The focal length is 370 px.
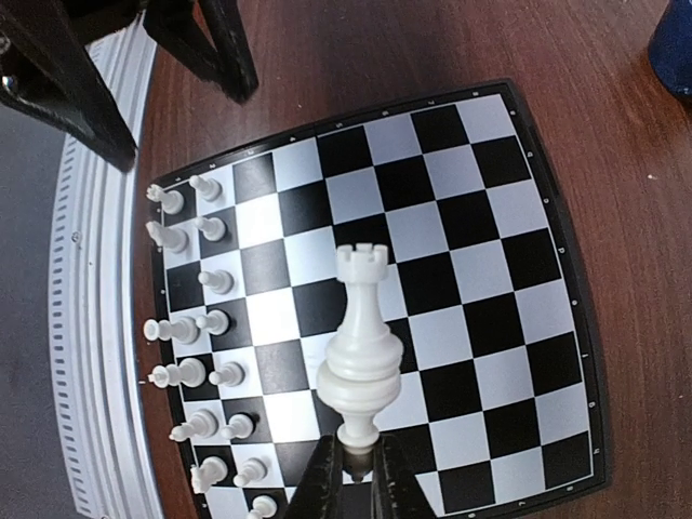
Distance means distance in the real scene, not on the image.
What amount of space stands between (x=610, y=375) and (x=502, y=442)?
86 mm

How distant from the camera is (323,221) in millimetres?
224

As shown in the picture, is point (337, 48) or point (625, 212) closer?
point (625, 212)

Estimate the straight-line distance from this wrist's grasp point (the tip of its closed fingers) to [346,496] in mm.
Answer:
136

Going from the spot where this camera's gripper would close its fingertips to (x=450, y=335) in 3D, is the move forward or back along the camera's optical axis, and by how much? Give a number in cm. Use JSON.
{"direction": "forward", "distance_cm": 10.6}

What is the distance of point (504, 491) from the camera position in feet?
0.573

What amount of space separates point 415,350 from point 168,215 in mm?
198

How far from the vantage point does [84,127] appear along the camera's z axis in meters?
0.088

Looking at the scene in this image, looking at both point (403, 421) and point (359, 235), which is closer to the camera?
point (403, 421)

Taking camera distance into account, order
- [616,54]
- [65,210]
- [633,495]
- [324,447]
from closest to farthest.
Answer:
[324,447]
[633,495]
[616,54]
[65,210]

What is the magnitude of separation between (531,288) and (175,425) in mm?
251

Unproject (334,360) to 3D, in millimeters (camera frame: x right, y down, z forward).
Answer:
(-4, 22, 77)

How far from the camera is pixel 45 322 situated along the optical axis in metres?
0.280

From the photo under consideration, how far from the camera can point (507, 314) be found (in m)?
0.194

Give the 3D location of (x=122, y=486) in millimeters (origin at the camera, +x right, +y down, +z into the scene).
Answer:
(-202, 203, 237)

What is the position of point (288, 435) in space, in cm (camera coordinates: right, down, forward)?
(-3.9, 10.9, 20.5)

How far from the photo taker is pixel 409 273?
0.209 meters

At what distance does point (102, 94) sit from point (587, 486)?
297mm

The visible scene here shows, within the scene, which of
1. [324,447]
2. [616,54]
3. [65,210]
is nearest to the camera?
[324,447]

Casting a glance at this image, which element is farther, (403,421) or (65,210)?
(65,210)

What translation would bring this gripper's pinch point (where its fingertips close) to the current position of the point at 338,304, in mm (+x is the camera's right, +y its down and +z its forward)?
(-9, -27, 121)

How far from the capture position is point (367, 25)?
267 mm

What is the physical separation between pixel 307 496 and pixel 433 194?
18.3 cm

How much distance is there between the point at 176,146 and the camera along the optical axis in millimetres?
280

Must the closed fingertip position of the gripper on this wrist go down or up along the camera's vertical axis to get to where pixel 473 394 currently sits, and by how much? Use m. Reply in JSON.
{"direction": "down", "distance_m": 0.023}

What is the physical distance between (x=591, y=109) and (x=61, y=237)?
48.9 centimetres

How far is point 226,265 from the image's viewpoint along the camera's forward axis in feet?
0.763
